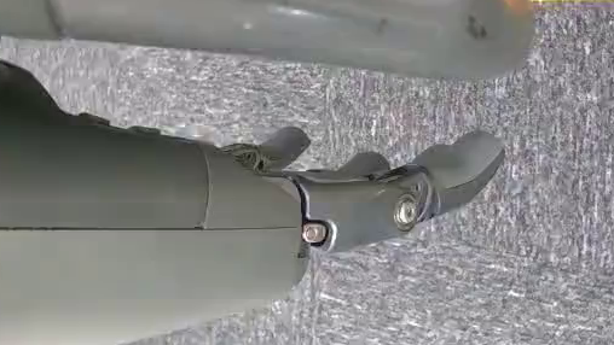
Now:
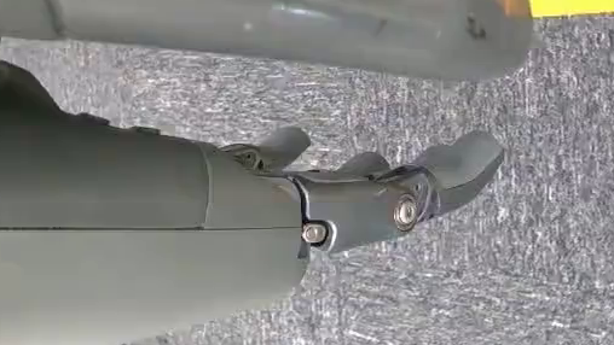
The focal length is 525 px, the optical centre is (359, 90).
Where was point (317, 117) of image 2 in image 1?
[297, 89]
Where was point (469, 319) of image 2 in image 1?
[432, 286]
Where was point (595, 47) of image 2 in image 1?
[563, 33]
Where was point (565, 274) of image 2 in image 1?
[522, 247]
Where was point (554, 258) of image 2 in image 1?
[513, 232]
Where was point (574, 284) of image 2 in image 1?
[531, 256]
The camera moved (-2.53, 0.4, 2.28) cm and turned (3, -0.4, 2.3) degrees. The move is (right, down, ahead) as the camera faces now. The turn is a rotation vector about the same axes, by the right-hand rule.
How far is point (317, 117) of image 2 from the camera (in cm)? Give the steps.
Match in image 1: (297, 89)
Lens distortion: small
Without the rotation = (297, 89) rotated by (-3, 0.4, -2.3) degrees = (301, 119)
Disparity in x = 301 − 317 = -16 px
Pixels from centre = 301 − 359 = -58 px
Depth = (focal length × move right − pixels from centre × move ahead) / disparity = (525 × (-2.53) − (-58) × 2.28) / (-16) = (-1328.25 − (-132.24)) / (-16) = -1196.01 / (-16) = 74.8 cm
